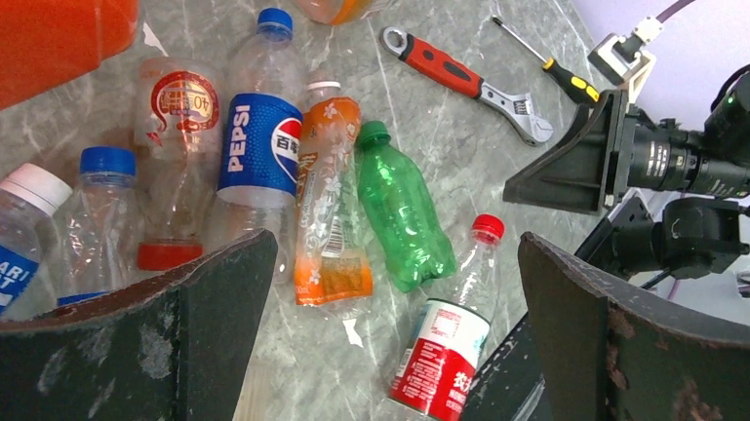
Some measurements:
So in this frame, is the gripper off to the left or the right of the green bottle at (x=394, y=197)?
Answer: right
Work out the camera-relative left/right, up/down and forward/back move that takes the red-handled wrench at (x=438, y=65) to the spot where the green bottle at (x=394, y=197) is. [millimeters] Use signs: + is right and down and forward.
Answer: (-45, 148, -113)
